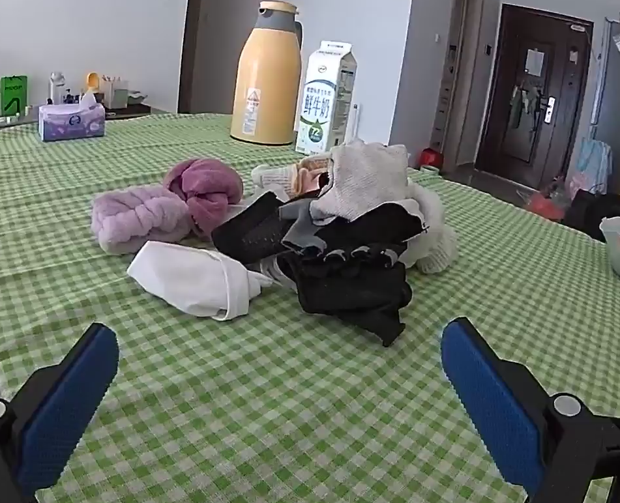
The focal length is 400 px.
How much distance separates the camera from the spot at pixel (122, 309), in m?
The spot at pixel (122, 309) sits about 0.276 meters away.
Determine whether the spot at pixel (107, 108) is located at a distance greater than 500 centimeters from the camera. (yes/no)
no
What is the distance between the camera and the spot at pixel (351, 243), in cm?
The spot at pixel (351, 243) sits about 31.8 centimeters away.
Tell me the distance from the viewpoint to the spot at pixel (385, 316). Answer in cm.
Depth: 28.5 centimeters.
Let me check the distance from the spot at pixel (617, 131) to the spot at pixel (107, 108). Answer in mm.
3589 millimeters
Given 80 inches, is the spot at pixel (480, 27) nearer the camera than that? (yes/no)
no
